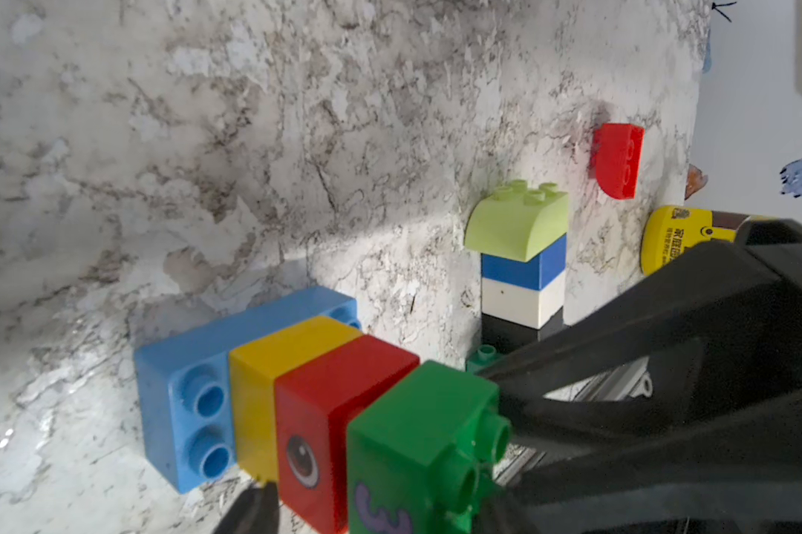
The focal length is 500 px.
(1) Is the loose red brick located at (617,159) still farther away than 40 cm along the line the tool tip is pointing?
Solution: No.
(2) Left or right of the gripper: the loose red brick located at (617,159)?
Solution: Right, I think.
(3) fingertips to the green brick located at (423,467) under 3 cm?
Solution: Yes.
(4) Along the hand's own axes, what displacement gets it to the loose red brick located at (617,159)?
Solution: It's 16.8 cm right, 2.7 cm down and 26.1 cm forward.
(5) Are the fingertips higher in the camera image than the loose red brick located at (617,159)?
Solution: No.
